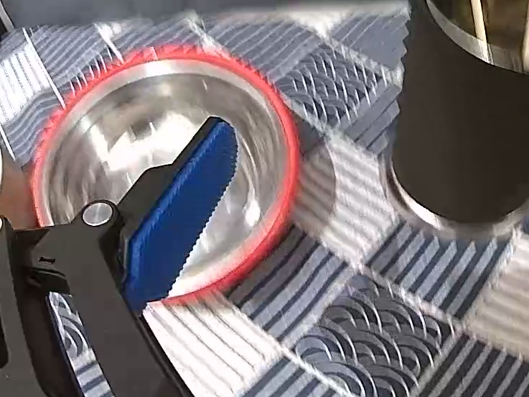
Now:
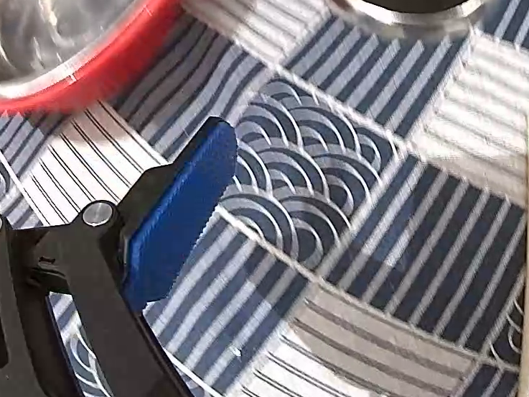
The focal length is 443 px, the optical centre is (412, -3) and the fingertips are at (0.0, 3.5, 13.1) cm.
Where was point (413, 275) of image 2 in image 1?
out of view
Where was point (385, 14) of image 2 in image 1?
[445, 222]
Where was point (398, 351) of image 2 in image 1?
out of view
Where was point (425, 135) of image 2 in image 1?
[476, 318]
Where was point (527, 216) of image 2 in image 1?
out of view
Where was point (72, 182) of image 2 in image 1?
[177, 342]
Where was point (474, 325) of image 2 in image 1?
out of view
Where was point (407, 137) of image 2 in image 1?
[462, 319]
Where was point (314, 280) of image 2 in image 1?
out of view
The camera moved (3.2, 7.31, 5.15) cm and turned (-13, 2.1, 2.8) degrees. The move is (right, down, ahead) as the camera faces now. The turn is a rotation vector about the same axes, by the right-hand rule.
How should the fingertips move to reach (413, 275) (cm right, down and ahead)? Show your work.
Match in image 1: out of view, so can't triangulate
Estimated depth ≈ 15.7 cm
Right of the camera ≈ 0.1 cm
Down from the camera ≈ 11.5 cm
Offset = (right, down, depth) - fingertips = (0.1, 11.5, 15.7) - (0.0, 3.5, 13.1) = (0.1, 8.0, 2.6) cm
Is that point where the fingertips would close? no
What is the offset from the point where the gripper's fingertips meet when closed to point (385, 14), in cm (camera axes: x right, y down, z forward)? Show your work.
Match in image 1: (445, 222)
Lens distortion: too large to triangulate
Estimated depth ≈ 22.8 cm
Right of the camera = (x - centre x) × depth / focal length = (385 - 412) × 22.8 / 443 = -1.4 cm
Down from the camera = (y - centre y) × depth / focal length = (14 - (-3)) × 22.8 / 443 = 0.9 cm
Offset = (right, down, depth) - fingertips = (-1.4, 0.9, 22.8) - (0.0, 3.5, 13.1) = (-1.4, -2.6, 9.7) cm
Is that point where the fingertips would close? no
